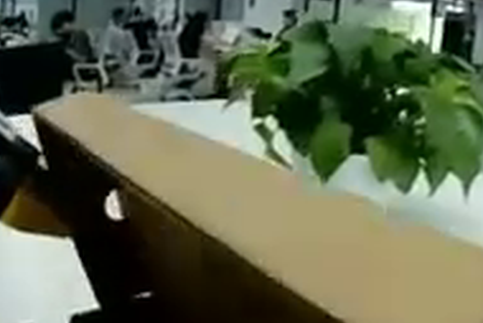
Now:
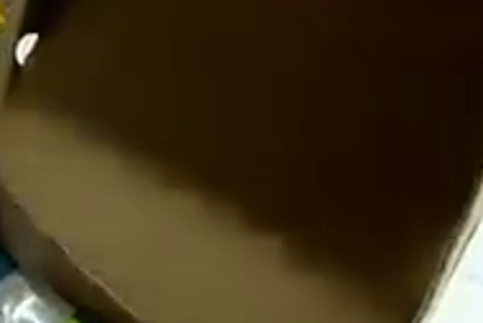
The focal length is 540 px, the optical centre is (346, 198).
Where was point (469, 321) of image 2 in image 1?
out of view
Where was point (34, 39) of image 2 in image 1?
moved
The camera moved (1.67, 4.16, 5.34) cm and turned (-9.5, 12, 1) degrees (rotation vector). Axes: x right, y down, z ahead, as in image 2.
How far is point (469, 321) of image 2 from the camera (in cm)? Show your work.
Match in image 1: out of view, so can't triangulate
Estimated depth ≈ 37.5 cm
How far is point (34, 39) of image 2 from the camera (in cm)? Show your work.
Match in image 1: it moved, so can't triangulate
Estimated depth ≈ 26.9 cm
